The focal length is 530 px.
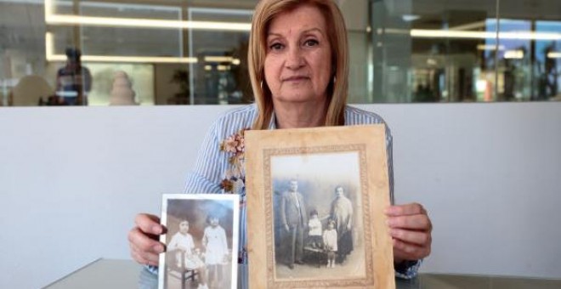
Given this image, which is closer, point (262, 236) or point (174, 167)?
point (262, 236)

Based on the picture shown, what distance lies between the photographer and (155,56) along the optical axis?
3.38 metres

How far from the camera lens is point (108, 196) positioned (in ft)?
8.88

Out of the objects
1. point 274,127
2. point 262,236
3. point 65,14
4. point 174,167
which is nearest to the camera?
point 262,236

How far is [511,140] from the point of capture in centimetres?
276

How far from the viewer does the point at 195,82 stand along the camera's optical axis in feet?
10.9

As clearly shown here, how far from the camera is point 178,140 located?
2.69 m

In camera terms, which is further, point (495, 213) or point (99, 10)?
point (99, 10)

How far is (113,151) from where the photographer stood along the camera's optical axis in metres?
2.71

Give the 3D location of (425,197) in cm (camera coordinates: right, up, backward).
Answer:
(76, -28, -275)

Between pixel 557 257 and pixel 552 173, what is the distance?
453 mm

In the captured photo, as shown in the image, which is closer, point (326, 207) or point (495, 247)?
point (326, 207)

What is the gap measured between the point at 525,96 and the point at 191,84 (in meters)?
2.12

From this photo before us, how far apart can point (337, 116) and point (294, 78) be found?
0.64 feet

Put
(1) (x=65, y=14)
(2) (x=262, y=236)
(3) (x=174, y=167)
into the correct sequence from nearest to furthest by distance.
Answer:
(2) (x=262, y=236) < (3) (x=174, y=167) < (1) (x=65, y=14)

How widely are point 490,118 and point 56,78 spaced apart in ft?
8.09

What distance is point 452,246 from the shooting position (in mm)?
2771

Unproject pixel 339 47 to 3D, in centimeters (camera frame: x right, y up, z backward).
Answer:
(14, 22, -121)

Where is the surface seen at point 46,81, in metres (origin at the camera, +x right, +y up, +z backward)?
(-1.38, 0.37, -3.11)

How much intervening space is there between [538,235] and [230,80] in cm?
197

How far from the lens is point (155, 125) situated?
2713mm

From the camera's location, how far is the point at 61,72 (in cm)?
316

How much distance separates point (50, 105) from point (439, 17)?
2560 mm
